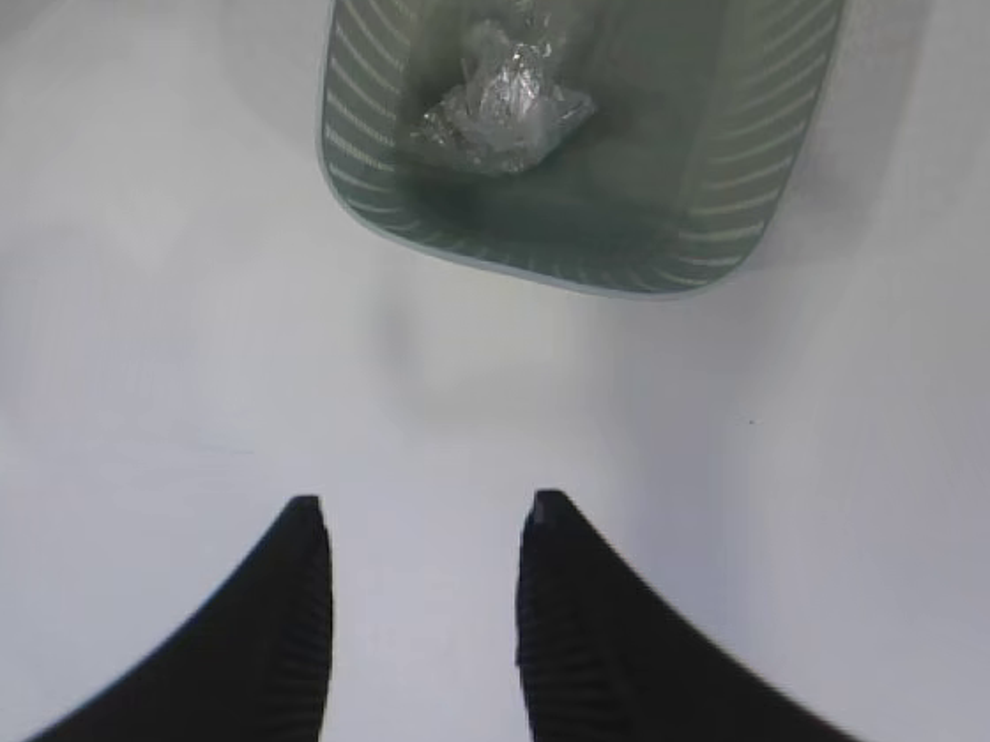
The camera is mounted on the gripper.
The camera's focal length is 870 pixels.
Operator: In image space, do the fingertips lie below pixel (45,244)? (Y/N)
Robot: Y
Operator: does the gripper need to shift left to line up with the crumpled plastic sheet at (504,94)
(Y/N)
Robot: N
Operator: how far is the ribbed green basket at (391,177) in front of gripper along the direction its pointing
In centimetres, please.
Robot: approx. 25.1 centimetres
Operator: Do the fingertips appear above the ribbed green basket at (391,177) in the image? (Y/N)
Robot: N
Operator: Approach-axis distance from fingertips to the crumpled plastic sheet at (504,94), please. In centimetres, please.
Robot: approx. 23.6 centimetres
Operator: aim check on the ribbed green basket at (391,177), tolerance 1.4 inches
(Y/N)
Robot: Y
